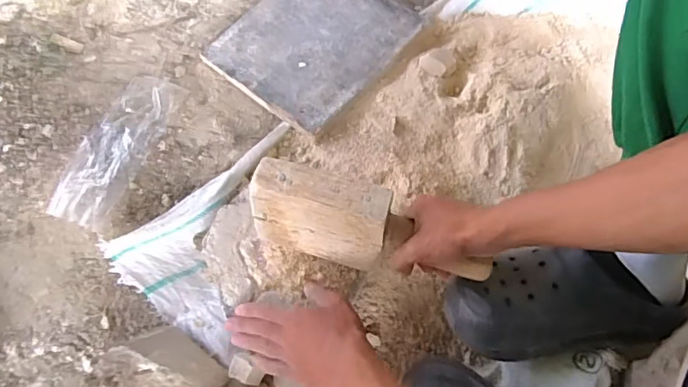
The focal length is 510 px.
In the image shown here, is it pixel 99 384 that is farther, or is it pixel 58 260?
pixel 58 260

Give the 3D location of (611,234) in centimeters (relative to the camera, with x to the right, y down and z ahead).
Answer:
(19.9, 3.1, 38.3)

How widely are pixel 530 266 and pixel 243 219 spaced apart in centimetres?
32.8

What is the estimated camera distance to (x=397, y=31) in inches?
28.64

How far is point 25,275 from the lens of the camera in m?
0.679

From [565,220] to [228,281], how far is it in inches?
14.56

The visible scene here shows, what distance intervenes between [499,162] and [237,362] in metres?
0.390

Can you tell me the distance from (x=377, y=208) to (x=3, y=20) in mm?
706

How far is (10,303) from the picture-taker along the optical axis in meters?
0.667

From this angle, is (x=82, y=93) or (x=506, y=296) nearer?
(x=506, y=296)

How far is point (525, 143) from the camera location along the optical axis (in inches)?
24.88

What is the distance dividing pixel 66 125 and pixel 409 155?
484 millimetres

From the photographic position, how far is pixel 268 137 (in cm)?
70.5

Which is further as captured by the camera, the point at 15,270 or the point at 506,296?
the point at 15,270

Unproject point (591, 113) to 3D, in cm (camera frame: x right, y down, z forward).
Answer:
(31.2, -10.1, 64.8)

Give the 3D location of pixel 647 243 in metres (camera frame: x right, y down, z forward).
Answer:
(0.217, 0.036, 0.367)

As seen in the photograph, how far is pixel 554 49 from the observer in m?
0.693

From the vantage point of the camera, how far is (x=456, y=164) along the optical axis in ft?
2.131

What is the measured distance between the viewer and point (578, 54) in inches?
27.00

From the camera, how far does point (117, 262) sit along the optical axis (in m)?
0.635

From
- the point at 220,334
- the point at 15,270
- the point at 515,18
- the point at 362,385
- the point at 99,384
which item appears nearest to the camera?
the point at 362,385

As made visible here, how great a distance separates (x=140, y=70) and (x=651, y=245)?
0.701 metres

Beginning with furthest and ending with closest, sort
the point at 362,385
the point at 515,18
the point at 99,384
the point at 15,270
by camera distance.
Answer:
the point at 515,18, the point at 15,270, the point at 99,384, the point at 362,385
